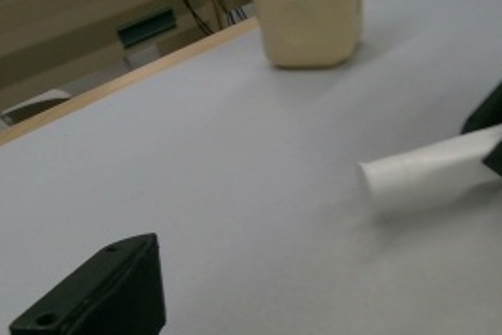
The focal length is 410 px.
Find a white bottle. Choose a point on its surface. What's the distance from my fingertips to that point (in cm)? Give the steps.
Where the fingertips would meet: at (329, 254), depth ~ 11.4 cm
White bottle: at (309, 27), depth ~ 33.4 cm
Forward = object depth - fingertip depth = 33.4 - 11.4 = 22.0 cm
Right of the fingertips ~ 0.3 cm
Down from the fingertips ~ -17.1 cm
Distance = sqrt(forward**2 + right**2 + down**2) = sqrt(22.0**2 + 0.3**2 + (-17.1)**2) = 27.9 cm
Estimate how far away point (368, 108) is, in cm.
30.4
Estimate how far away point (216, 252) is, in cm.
22.1
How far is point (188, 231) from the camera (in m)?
0.237
